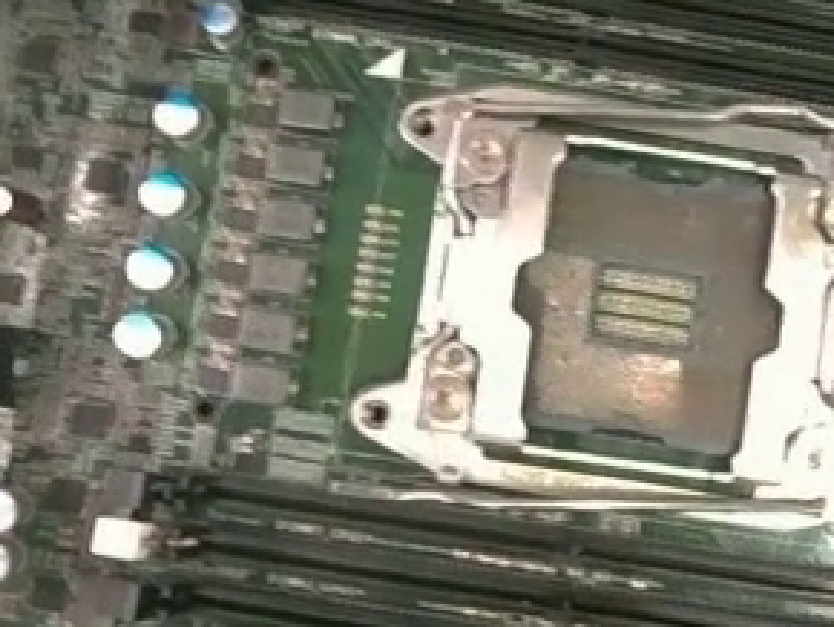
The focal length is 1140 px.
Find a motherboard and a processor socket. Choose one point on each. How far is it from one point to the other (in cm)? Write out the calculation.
Motherboard: at (444, 266), depth ~ 21.6 cm
Processor socket: at (648, 320), depth ~ 21.6 cm
Offset in the image plane ~ 4.0 cm
Depth offset = 21.6 - 21.6 = 0.0 cm
Distance = sqrt(offset in the image plane**2 + depth offset**2) = sqrt(4.0**2 + 0.0**2) = 4.0 cm
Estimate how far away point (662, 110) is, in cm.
21.6
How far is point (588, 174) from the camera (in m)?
0.22
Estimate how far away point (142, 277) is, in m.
0.21
